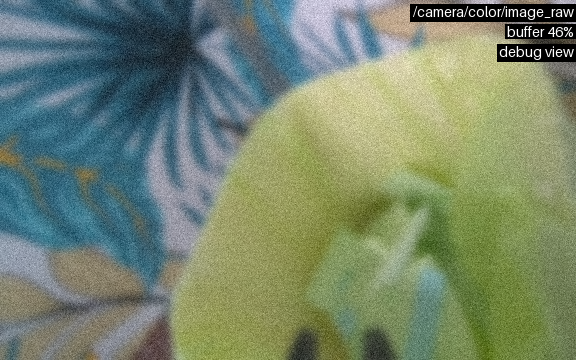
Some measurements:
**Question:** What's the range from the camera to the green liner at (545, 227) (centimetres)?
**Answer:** 10.2 cm

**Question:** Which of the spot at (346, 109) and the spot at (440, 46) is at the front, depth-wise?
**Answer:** the spot at (440, 46)

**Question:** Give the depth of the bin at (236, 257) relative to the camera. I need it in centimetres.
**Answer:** 23.7 cm

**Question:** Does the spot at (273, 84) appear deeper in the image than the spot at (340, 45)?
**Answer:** yes

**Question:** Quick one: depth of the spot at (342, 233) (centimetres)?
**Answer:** 31.3 cm

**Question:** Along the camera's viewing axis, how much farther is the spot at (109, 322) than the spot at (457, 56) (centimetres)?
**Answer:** 46.1 cm

